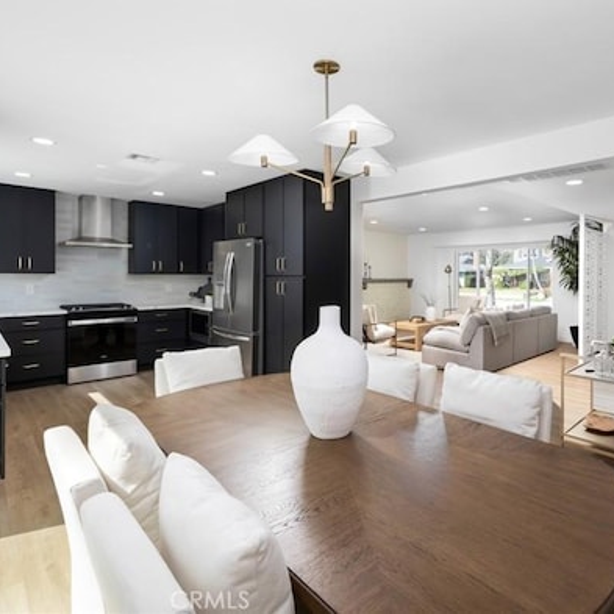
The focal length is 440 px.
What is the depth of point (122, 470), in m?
1.242
